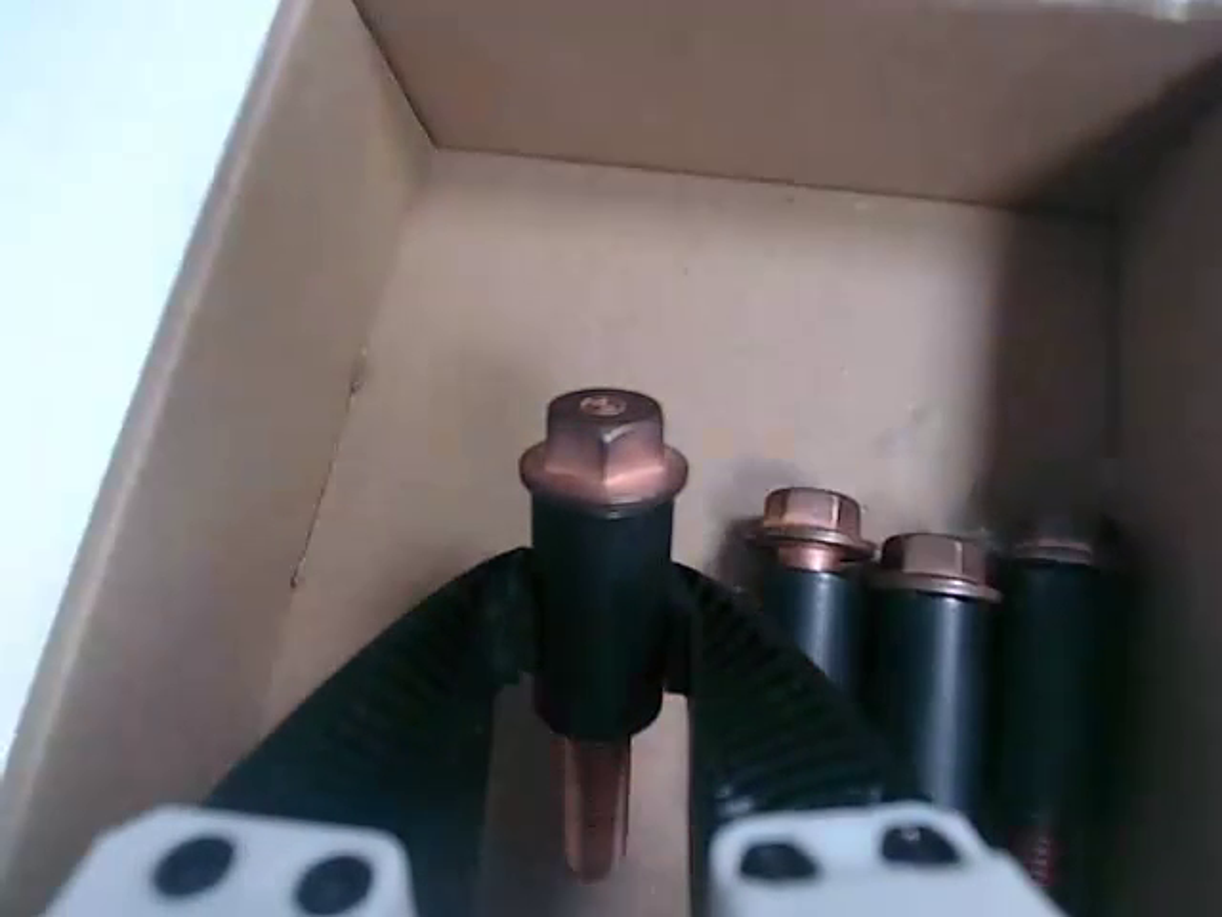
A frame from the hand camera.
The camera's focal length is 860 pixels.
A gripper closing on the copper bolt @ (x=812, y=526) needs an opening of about 1.7 centimeters.
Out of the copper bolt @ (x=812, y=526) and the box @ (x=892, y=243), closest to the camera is the copper bolt.
